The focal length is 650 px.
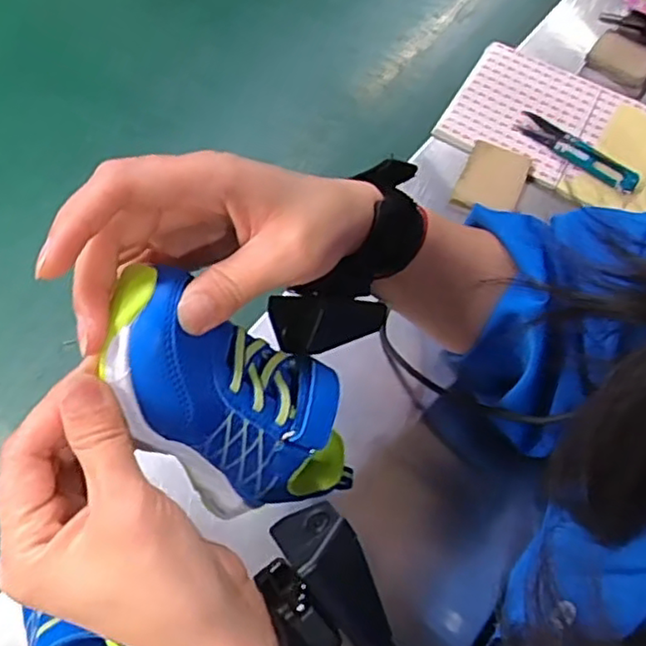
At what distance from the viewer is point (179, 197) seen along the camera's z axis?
24.6 centimetres

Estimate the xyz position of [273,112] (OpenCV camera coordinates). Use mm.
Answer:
(-45, -193, 587)

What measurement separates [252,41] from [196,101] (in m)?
0.087

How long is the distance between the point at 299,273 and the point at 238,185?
0.140ft

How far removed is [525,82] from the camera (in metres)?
0.569

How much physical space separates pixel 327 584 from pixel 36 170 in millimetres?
453

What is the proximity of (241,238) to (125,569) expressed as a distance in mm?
131

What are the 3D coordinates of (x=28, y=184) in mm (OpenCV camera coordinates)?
(-257, -121, 554)

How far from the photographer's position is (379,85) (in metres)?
0.609

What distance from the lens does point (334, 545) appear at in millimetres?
271

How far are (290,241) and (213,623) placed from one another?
0.142 metres

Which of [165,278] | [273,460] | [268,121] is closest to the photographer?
[165,278]

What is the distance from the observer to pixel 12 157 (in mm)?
563

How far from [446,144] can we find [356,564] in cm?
37.7

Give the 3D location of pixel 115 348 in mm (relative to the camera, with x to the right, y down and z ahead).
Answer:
(-78, 10, 241)

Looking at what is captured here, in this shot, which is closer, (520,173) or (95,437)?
(95,437)

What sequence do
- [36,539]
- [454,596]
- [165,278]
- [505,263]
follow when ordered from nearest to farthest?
[36,539] → [165,278] → [505,263] → [454,596]

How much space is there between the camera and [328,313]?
32.9 cm

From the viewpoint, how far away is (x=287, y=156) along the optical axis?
22.54 inches

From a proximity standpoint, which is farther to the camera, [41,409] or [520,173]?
[520,173]

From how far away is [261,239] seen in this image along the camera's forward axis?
0.259 meters

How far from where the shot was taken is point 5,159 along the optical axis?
1.844 feet

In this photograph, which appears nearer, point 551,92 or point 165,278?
point 165,278
